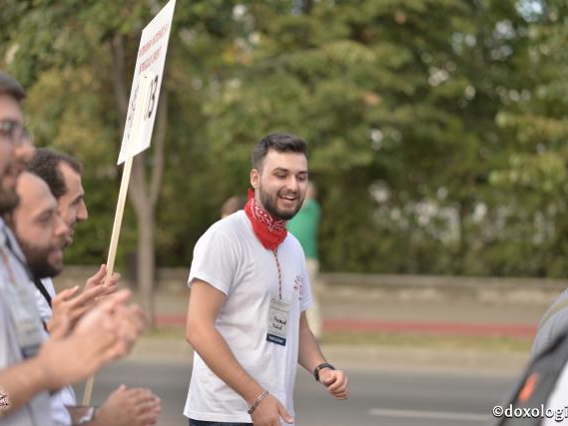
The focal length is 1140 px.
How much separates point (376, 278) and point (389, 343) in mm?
5769

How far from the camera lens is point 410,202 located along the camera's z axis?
1975 centimetres

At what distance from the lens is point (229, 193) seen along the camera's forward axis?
2041 cm

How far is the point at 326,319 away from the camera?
17249 mm

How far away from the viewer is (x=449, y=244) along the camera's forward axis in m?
19.8

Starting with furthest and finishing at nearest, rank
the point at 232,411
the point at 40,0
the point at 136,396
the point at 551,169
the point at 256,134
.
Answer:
the point at 256,134 → the point at 551,169 → the point at 40,0 → the point at 232,411 → the point at 136,396

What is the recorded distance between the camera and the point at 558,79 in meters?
14.7

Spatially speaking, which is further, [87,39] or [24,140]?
[87,39]

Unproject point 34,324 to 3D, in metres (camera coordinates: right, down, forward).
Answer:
(-0.56, 0.25, 2.55)

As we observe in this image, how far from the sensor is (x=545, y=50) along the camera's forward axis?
54.5 feet

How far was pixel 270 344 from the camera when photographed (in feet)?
14.1

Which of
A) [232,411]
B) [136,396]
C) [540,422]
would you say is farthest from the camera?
[232,411]

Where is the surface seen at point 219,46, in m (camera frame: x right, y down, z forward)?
(-0.93, -2.40, 16.45)

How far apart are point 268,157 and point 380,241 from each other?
51.1 feet

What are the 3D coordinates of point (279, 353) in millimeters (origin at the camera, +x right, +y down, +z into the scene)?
(-19, 532, 4324)

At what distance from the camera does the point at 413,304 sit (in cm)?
1920

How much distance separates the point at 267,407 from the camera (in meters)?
4.09

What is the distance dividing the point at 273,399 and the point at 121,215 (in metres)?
0.87

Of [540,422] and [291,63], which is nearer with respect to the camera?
[540,422]

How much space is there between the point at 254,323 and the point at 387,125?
46.5 feet

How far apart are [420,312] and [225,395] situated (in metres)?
14.1

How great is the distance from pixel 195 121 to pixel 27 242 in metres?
15.5
